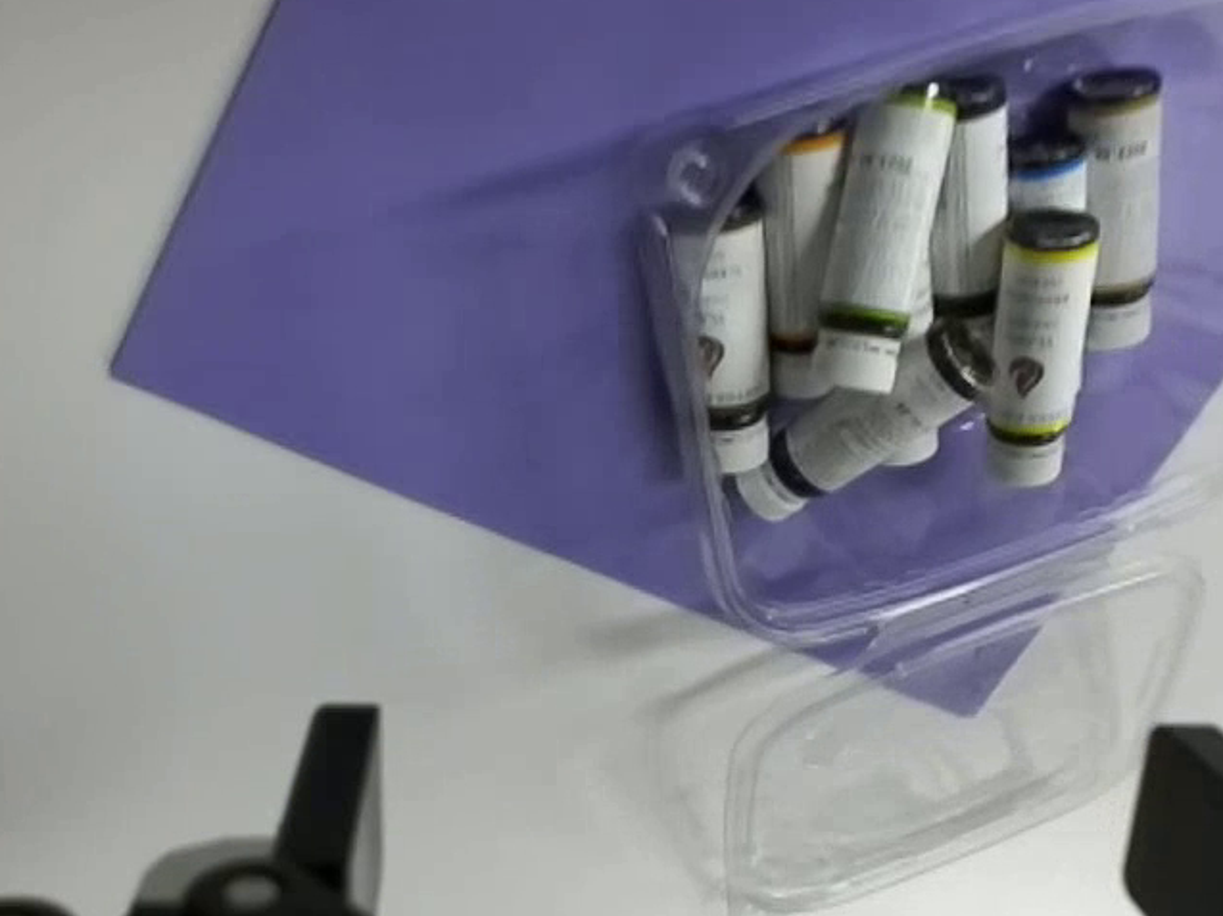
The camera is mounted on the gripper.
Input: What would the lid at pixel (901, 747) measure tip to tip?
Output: 19.5 cm
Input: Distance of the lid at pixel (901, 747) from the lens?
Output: 50.6 cm
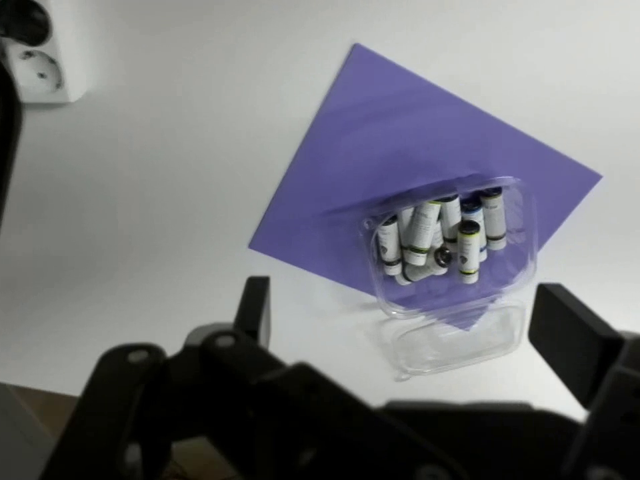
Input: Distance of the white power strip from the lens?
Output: 43.8 cm
